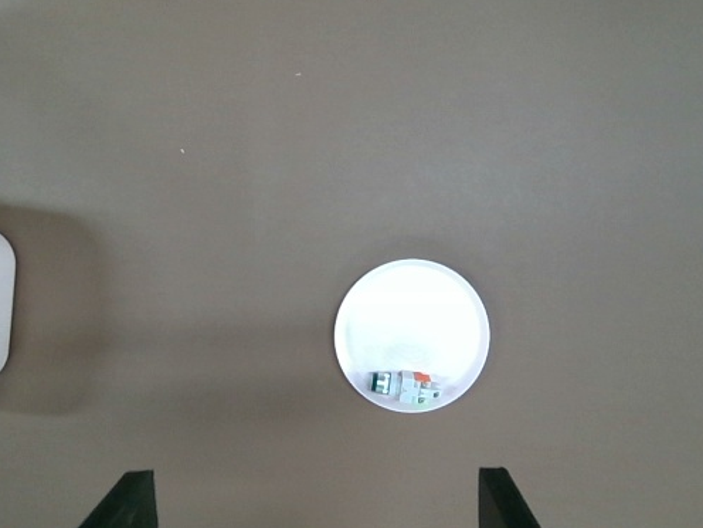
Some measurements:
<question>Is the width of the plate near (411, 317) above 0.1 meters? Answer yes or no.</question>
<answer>yes</answer>
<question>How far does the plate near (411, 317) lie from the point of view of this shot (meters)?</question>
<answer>0.669 meters</answer>
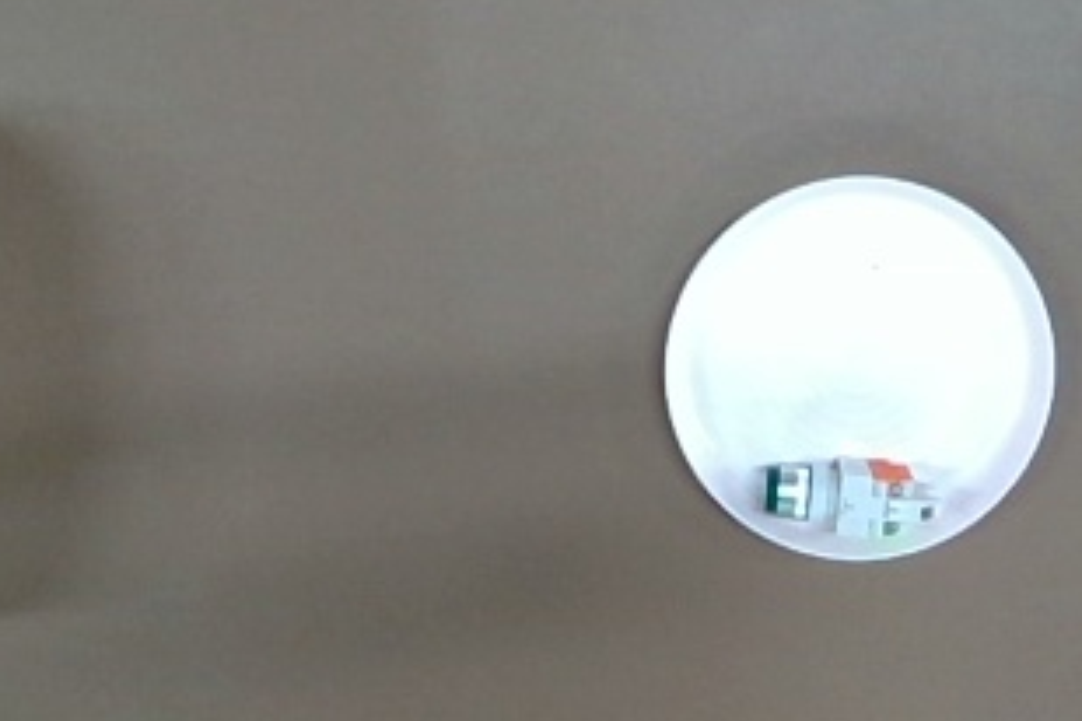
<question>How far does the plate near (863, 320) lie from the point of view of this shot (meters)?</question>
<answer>0.657 meters</answer>
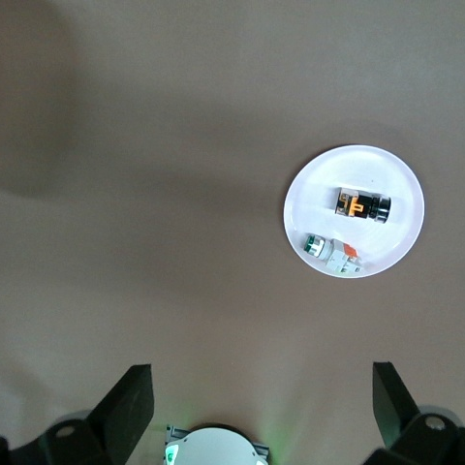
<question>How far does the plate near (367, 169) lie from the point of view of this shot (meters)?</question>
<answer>0.489 meters</answer>
